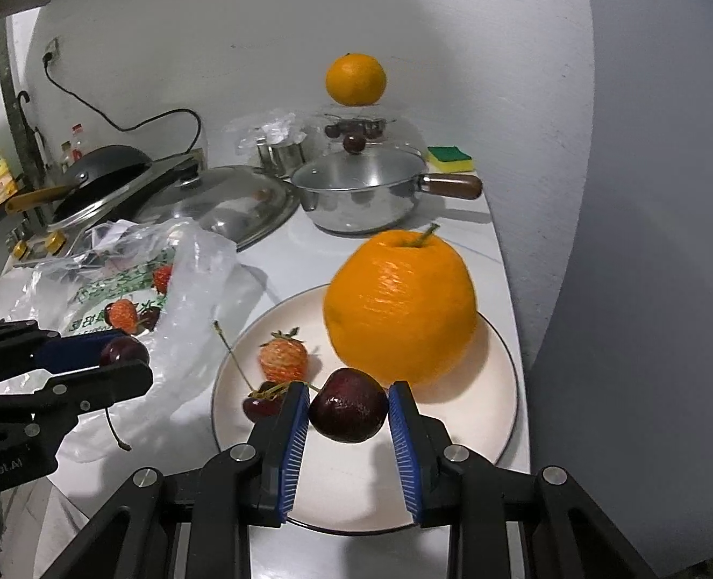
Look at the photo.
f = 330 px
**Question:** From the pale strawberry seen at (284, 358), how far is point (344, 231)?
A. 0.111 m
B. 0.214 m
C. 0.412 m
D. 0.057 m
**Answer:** B

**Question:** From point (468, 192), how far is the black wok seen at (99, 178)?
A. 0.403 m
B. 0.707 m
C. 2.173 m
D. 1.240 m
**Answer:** B

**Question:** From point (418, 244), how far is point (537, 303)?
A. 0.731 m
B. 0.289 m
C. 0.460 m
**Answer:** A

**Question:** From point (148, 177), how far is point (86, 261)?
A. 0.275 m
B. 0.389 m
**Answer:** A

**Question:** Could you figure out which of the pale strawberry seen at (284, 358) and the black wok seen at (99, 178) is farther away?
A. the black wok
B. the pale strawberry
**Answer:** A

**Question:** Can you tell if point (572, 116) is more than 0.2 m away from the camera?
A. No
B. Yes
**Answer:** B

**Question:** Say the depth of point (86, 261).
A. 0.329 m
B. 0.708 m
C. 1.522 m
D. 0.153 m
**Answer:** A

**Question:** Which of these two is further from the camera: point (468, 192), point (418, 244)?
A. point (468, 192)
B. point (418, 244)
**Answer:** A

